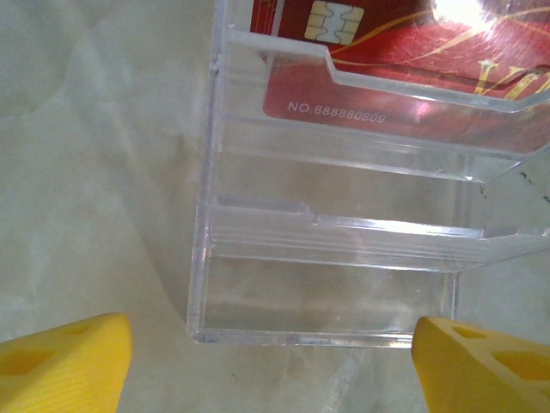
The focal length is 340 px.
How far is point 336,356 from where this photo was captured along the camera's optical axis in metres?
0.13

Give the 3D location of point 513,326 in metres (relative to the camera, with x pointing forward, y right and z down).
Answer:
(0.144, 0.105, 0.050)

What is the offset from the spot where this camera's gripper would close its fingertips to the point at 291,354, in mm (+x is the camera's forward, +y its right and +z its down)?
(35, 8, 21)

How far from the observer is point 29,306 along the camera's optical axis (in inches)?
4.51

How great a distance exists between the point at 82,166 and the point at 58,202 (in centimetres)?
1.5

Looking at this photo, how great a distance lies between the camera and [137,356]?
0.12 metres

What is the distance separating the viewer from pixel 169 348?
0.400ft

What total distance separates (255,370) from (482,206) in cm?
11.4

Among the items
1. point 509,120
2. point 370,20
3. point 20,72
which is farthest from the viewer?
point 20,72

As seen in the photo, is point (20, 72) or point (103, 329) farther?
point (20, 72)

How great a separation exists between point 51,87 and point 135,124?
3.0 centimetres

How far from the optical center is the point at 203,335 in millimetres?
124

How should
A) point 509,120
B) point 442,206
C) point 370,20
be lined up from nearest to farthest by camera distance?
point 370,20
point 509,120
point 442,206

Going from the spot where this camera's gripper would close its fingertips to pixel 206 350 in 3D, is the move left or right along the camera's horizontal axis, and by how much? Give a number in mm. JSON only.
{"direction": "left", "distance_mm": 24}

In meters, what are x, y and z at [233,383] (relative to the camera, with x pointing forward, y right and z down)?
(0.126, -0.013, 0.065)

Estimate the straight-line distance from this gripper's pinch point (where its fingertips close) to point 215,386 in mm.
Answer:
49

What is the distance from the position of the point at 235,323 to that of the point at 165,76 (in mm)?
93

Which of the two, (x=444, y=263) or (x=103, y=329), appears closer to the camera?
(x=103, y=329)

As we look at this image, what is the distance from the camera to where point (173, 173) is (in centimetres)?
12.2

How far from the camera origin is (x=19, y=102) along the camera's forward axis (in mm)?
113

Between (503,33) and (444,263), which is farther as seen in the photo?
(444,263)

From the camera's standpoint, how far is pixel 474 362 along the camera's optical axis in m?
0.07

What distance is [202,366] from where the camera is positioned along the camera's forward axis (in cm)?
12.4

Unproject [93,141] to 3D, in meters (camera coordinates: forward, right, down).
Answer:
(0.117, -0.061, -0.024)

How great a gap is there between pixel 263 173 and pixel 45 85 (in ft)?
0.27

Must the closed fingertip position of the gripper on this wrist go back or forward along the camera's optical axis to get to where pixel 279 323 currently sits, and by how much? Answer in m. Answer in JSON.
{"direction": "forward", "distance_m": 0.034}

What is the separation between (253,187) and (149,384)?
81mm
